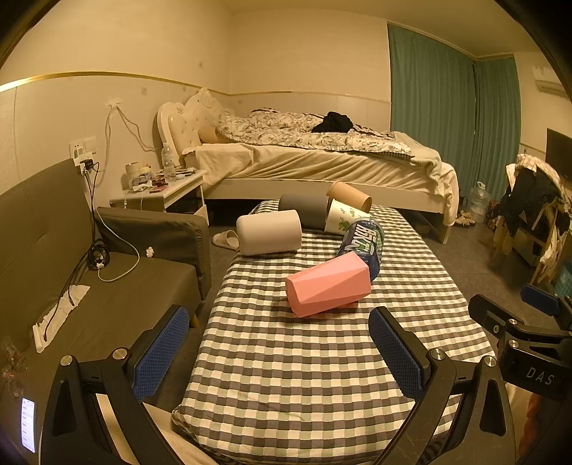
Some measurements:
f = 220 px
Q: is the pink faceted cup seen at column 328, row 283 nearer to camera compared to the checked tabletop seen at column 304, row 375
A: no
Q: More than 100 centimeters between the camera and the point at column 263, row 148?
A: yes
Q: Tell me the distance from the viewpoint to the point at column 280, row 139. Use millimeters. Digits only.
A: 1355
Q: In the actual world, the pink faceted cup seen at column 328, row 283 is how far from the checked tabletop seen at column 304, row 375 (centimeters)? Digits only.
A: 10.6
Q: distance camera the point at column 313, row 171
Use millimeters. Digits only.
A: 1270
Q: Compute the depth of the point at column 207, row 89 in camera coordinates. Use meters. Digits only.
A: 1.714
